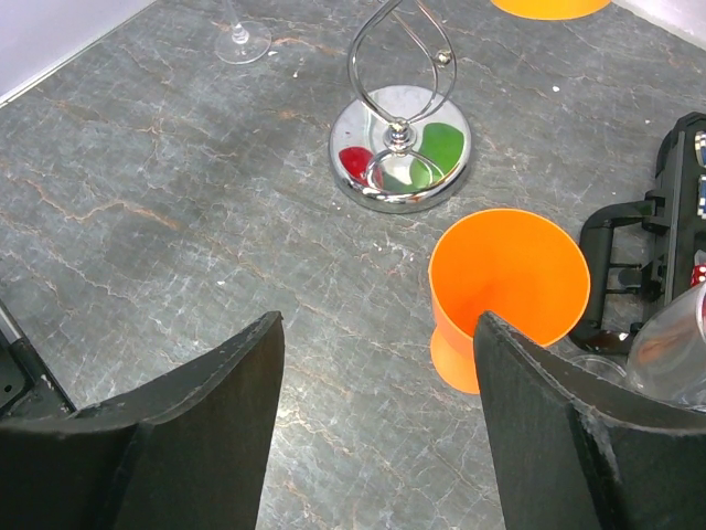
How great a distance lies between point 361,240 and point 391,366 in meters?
0.12

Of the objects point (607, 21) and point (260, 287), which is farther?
point (607, 21)

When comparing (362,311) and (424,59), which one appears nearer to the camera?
(362,311)

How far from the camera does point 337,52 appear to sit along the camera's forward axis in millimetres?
553

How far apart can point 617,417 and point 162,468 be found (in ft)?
0.21

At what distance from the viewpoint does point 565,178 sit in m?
0.45

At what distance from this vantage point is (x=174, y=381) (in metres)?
0.09

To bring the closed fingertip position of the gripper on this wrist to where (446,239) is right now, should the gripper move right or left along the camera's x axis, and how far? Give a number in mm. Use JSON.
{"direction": "right", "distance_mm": 44}

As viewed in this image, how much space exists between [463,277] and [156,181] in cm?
36.0

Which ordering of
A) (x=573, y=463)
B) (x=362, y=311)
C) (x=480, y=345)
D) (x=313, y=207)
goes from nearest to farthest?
(x=573, y=463) → (x=480, y=345) → (x=362, y=311) → (x=313, y=207)

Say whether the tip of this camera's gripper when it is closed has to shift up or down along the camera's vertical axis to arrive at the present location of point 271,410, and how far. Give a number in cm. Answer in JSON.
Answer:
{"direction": "down", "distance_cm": 2.2}

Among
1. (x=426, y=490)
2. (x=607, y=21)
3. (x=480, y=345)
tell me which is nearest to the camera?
(x=480, y=345)

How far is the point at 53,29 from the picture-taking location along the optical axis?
0.63 meters

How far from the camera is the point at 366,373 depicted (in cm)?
40.3

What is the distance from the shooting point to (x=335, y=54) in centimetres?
55.1

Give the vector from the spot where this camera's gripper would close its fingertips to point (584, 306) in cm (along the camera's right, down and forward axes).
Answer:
(11.1, 0.4, 8.8)

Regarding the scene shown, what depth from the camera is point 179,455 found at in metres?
0.07

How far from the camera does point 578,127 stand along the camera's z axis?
1.551 feet

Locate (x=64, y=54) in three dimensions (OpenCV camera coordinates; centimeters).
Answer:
(-37.4, -27.4, 64.3)

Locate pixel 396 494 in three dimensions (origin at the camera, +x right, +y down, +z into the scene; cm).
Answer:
(3.4, 17.6, 36.3)

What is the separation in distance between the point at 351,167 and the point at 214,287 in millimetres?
173

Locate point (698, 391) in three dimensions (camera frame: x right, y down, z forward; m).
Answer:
(0.160, 0.058, 0.209)

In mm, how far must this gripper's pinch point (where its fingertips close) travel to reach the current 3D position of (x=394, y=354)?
265

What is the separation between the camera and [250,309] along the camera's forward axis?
0.44 metres

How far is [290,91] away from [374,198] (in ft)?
0.59

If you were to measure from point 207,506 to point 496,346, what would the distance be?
0.237 ft

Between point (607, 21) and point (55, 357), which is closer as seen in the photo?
point (55, 357)
